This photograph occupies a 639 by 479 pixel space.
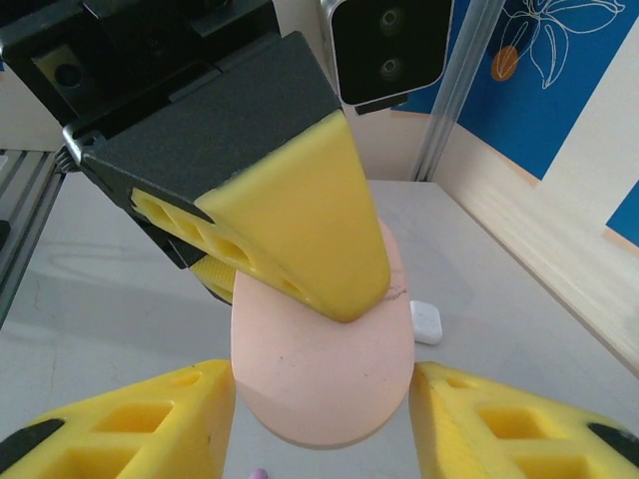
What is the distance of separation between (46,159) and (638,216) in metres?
0.87

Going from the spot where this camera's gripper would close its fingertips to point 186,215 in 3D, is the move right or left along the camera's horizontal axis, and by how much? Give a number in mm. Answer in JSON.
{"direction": "left", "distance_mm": 28}

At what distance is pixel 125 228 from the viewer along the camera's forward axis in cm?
53.1

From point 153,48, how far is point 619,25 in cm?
66.0

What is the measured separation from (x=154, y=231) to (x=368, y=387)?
8.7 cm

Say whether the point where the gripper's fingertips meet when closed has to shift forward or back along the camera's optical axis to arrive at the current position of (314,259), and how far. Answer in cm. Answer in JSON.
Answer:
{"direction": "back", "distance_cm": 1.9}

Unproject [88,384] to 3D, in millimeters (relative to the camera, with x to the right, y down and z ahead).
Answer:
(-204, 130, 347)

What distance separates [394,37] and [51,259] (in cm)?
48.2

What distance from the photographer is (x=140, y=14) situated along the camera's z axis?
0.09 meters

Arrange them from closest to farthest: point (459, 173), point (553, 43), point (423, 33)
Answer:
point (423, 33)
point (553, 43)
point (459, 173)

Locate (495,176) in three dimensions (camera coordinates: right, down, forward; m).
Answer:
(0.329, -0.117, 0.722)

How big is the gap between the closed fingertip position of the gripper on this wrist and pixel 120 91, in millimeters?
88

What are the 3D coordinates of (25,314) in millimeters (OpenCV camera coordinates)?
(-295, 76, 392)

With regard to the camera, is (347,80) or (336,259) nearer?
(336,259)

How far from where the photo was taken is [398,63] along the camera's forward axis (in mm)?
139

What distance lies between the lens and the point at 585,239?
56.6 centimetres

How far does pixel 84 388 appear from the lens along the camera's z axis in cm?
34.3

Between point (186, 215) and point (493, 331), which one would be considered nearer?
point (186, 215)

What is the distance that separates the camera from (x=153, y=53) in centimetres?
9.5

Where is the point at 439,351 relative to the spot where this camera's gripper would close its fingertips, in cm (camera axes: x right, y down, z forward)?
(14.2, 9.8, 36.5)

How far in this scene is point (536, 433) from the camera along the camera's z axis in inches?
2.63

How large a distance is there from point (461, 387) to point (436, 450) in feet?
0.04

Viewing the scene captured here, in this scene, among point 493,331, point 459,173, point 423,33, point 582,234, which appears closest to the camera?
point 423,33

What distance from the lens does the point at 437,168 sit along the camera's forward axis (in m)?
0.88

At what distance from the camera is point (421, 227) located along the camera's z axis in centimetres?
69.1

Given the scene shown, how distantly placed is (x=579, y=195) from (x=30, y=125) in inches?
33.52
